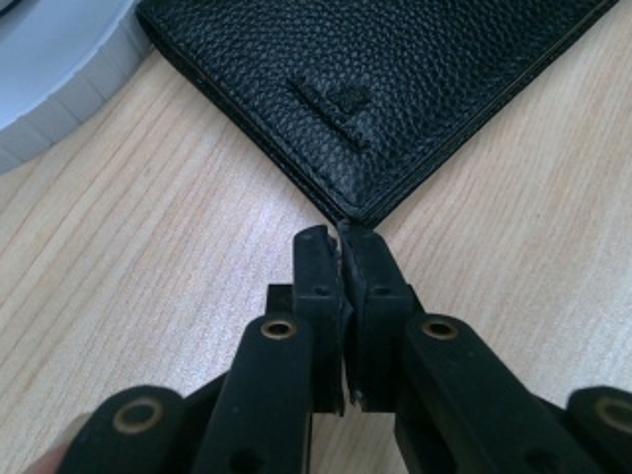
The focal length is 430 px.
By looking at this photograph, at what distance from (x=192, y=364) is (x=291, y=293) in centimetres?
4.0

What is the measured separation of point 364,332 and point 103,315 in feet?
0.24

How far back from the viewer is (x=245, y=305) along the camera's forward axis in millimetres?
111

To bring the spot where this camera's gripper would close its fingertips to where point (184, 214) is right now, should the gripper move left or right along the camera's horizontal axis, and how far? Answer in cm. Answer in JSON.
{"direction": "left", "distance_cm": 4.0}

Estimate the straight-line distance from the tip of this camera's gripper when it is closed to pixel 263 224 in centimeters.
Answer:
2.1

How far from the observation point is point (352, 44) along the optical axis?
0.384ft

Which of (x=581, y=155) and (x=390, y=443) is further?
(x=581, y=155)

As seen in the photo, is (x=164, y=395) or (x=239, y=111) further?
(x=239, y=111)

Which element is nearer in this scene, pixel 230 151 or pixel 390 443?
pixel 390 443

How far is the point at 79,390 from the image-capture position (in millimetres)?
104

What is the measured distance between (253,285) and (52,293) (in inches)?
2.17

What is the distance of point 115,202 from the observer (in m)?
0.12

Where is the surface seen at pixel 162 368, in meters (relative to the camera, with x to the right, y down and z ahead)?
(-0.039, 0.033, 0.106)

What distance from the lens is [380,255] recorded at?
84mm

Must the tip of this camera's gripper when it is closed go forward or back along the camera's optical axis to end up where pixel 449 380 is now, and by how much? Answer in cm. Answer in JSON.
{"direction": "back", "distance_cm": 5.4}

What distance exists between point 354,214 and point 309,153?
0.063 feet

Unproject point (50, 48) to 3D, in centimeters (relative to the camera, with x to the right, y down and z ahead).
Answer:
(-7.7, -5.5, 11.9)

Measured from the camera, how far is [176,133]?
125 mm

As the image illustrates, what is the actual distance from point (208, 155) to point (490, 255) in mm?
83

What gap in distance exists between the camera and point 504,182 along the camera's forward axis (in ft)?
0.40

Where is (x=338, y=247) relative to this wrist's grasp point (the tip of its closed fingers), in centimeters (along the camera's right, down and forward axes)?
(0.2, -0.4, -1.5)

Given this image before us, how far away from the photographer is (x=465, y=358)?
0.06m

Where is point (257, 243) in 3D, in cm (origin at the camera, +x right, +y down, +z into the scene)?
(-1.6, 0.2, 11.6)

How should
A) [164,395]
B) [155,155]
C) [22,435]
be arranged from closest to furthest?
[164,395], [22,435], [155,155]

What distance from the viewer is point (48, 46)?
0.12 m

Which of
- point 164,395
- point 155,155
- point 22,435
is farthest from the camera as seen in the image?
point 155,155

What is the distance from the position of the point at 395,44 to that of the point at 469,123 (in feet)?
0.10
